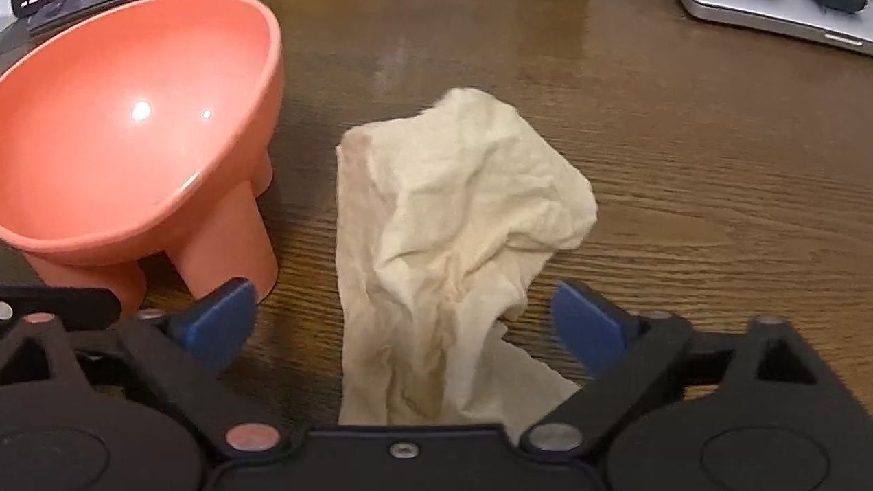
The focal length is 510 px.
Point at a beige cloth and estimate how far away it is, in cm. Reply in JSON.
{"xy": [458, 202], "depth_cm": 14.8}
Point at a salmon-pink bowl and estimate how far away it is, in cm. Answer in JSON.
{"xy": [119, 146], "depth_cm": 19.8}
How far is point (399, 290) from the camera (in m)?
0.14
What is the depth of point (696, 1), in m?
0.33
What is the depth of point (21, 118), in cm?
17.1
